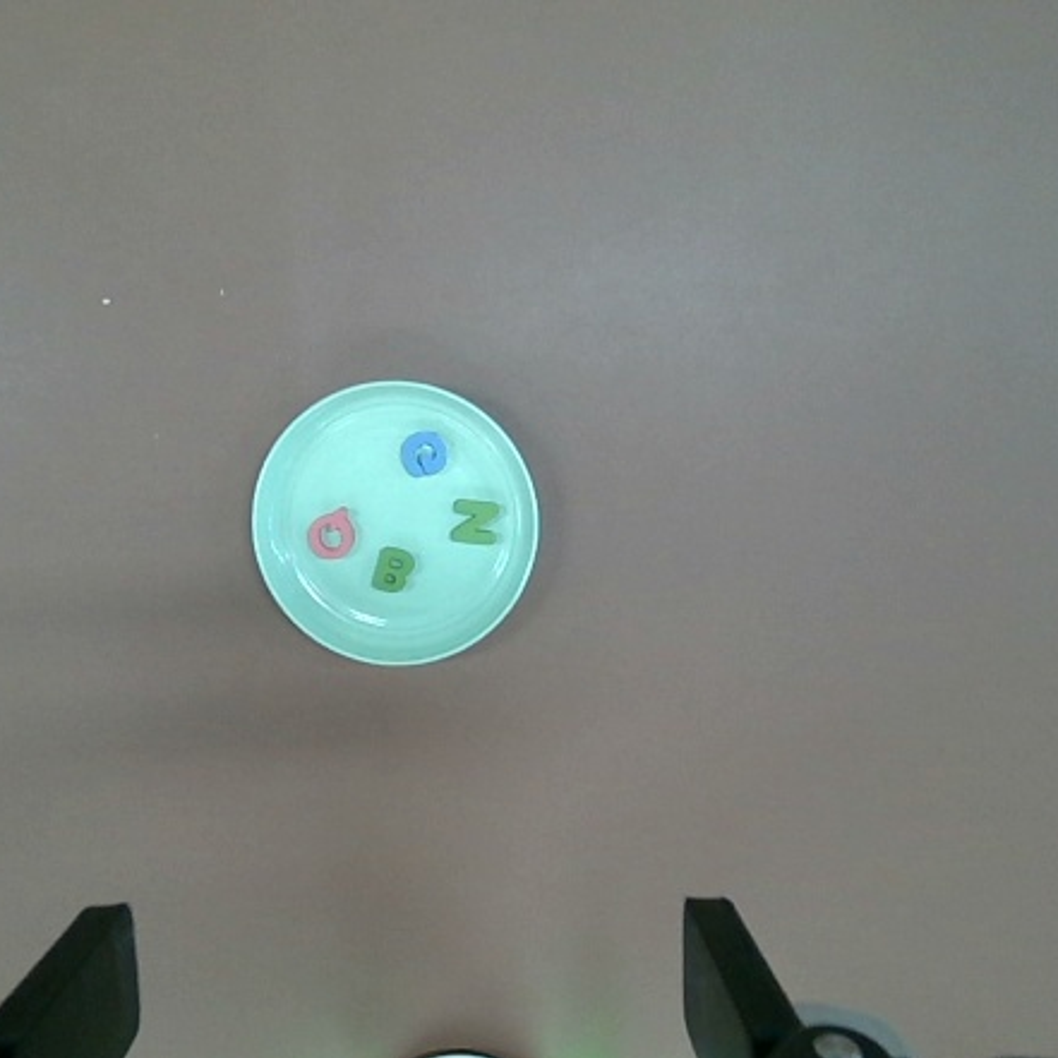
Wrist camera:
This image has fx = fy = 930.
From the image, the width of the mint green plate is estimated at 199 mm.
